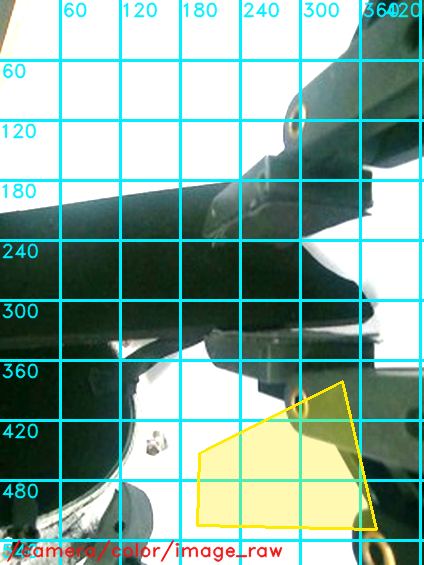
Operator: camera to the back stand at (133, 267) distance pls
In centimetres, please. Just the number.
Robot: 10.4
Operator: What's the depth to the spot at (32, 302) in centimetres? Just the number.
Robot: 9.6
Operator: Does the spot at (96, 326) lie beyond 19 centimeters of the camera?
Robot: No.
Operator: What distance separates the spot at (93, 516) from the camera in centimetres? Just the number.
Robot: 11.1
